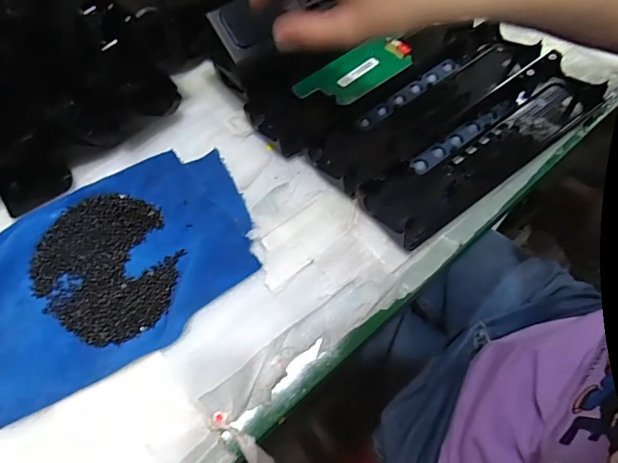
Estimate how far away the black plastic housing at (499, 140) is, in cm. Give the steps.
Edge pixels: (394, 240), (605, 84)
Physical size ≈ 22.9 cm
Apparent size = √((605 − 394)² + (240 − 84)²) = 262 px
Focal length ≈ 450 px
Depth = focal length × physical size ÷ apparent size = 450 × 22.9 ÷ 262 = 39.3 cm
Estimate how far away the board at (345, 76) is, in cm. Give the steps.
Edge pixels: (299, 99), (396, 38)
Physical size ≈ 11.1 cm
Apparent size = √((396 − 299)² + (99 − 38)²) = 115 px
Depth = focal length × physical size ÷ apparent size = 450 × 11.1 ÷ 115 = 43.4 cm
